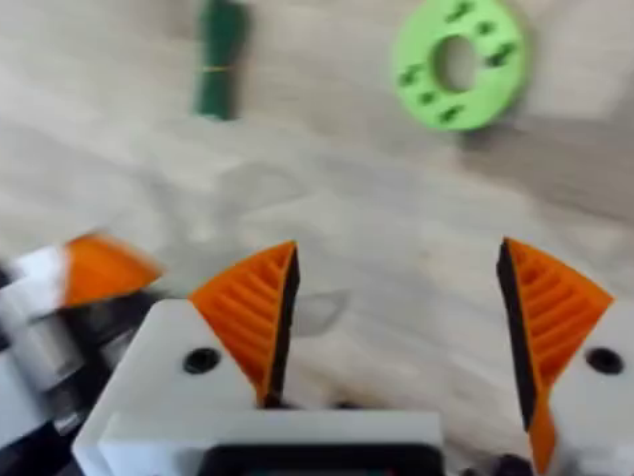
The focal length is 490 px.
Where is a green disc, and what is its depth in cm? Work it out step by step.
Position in the image: (477, 20)
Edges: (394, 65), (530, 65)
Size in the image = 530 − 394 = 136 px
Real size ≈ 9.1 cm
Distance = focal length × real size / size in the image = 490 × 9.1 / 136 = 32.8 cm
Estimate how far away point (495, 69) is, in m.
0.312
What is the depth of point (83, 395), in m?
0.341
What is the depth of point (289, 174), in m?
0.432
